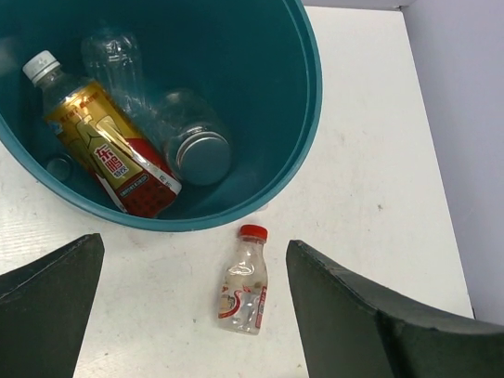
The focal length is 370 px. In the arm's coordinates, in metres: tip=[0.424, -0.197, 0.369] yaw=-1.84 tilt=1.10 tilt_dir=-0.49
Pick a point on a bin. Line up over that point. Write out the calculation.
Bin: pixel (281, 60)
Spot straight below the gripper: (99, 259)
Gap right in the image ≈ 0.112 m
Gap up in the image ≈ 0.164 m
Image right, in the arm's axes = (cos(yaw), sin(yaw)) = (cos(-1.84), sin(-1.84)) = (-0.266, -0.964)
Image up, in the arm's axes = (-sin(yaw), cos(yaw)) = (0.964, -0.266)
Move = gap right * image right + gap up * image up = 0.112 * (-0.266, -0.964) + 0.164 * (0.964, -0.266) = (0.128, -0.152) m
New position = tip + move = (0.424, -0.197) + (0.128, -0.152) = (0.552, -0.349) m
Length of the move = sqrt(0.128^2 + (-0.152)^2) = 0.199 m
Lined up before moving (within 0.02 m)? 0.199 >= 0.02, so no
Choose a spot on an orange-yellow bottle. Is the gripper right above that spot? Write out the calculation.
Orange-yellow bottle: pixel (106, 148)
Spot straight below the gripper: (99, 259)
Gap right in the image ≈ -0.016 m
Gap up in the image ≈ 0.099 m
Image right, in the arm's axes = (cos(yaw), sin(yaw)) = (cos(-1.84), sin(-1.84)) = (-0.266, -0.964)
Image up, in the arm's axes = (-sin(yaw), cos(yaw)) = (0.964, -0.266)
Move = gap right * image right + gap up * image up = -0.016 * (-0.266, -0.964) + 0.099 * (0.964, -0.266) = (0.100, -0.011) m
New position = tip + move = (0.424, -0.197) + (0.100, -0.011) = (0.524, -0.208) m
Length of the move = sqrt(0.100^2 + (-0.011)^2) = 0.101 m
Lined up (within 0.02 m)? 0.101 >= 0.02, so no
